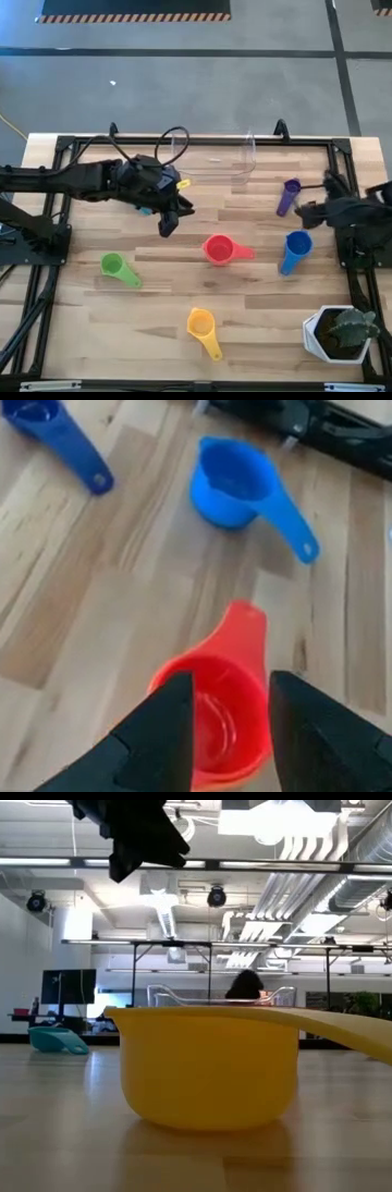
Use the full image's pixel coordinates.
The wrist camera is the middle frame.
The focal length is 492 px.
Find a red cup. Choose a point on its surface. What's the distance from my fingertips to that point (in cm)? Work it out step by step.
Where the fingertips would meet: at (238, 696), depth ≈ 11.0 cm
Red cup: at (220, 718), depth ≈ 34.5 cm
Forward = object depth - fingertip depth = 34.5 - 11.0 = 23.5 cm
Right of the fingertips ≈ 0.9 cm
Down from the fingertips ≈ 5.7 cm
Total distance = √(forward² + right² + down²) = √(23.5² + 0.9² + 5.7²) = 24.2 cm
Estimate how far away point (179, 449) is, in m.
0.50
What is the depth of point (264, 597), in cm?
43.5
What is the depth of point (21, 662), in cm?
33.8
